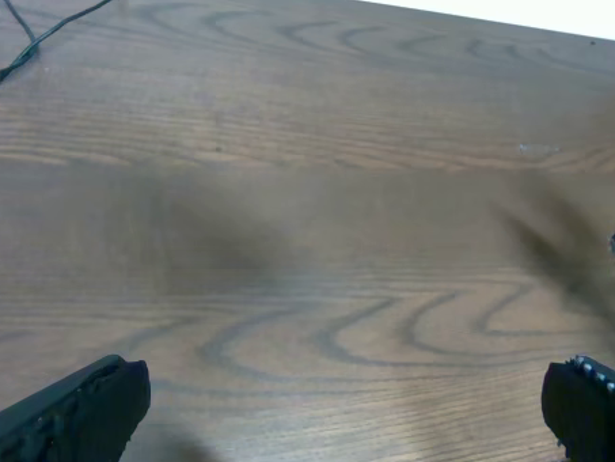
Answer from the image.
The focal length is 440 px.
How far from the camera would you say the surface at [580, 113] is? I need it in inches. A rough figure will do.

That's 29 inches.

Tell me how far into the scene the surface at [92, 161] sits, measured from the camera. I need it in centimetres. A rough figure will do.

About 50 centimetres.

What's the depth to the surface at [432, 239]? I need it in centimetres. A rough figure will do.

The surface at [432, 239] sits about 55 centimetres away.

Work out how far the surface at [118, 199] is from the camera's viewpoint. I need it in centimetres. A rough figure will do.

That's 49 centimetres.

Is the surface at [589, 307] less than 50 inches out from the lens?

Yes.

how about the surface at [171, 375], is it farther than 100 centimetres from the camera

No.

